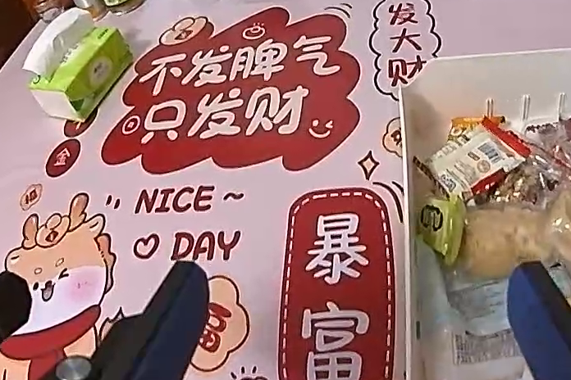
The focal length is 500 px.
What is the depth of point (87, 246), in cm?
47.3
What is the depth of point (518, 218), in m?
0.38
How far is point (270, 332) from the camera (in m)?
0.39
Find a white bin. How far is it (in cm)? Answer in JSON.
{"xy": [522, 86], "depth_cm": 46.5}
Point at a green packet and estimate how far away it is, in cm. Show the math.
Position in the image: (440, 223)
Edge pixels: (439, 255), (442, 198)
Apparent span = √((442 - 439)² + (255 - 198)²) = 57 px
Actual span ≈ 4.3 cm
Depth = focal length × actual span / apparent span = 500 × 4.3 / 57 = 37.7 cm
